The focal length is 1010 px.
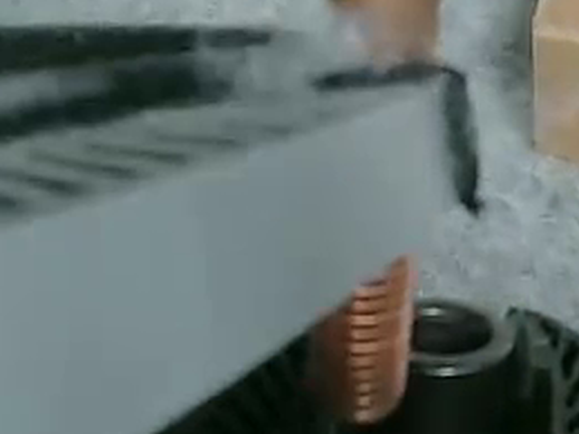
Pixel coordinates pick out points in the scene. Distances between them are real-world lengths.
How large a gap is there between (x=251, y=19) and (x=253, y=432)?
27.4cm

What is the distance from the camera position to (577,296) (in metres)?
0.260

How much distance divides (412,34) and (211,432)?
0.046 m

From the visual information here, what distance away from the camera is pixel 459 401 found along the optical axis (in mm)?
110

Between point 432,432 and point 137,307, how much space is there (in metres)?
0.058

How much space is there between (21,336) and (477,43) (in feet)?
0.961

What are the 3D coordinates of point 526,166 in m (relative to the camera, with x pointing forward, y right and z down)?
(0.294, 0.070, -0.015)

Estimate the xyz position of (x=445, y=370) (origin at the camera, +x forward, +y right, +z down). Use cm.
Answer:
(10.9, 1.7, 1.7)

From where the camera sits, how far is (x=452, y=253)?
0.278 meters

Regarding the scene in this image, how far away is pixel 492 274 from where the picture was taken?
0.271 m

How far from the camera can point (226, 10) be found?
0.367 m

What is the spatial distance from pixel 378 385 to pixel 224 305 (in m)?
0.039

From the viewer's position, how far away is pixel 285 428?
105 millimetres

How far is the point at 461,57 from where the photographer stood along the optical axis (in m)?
0.330

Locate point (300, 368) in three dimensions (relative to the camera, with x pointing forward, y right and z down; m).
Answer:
(0.113, 0.001, 0.016)

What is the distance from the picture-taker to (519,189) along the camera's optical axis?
0.945ft

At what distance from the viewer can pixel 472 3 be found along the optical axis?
1.142ft
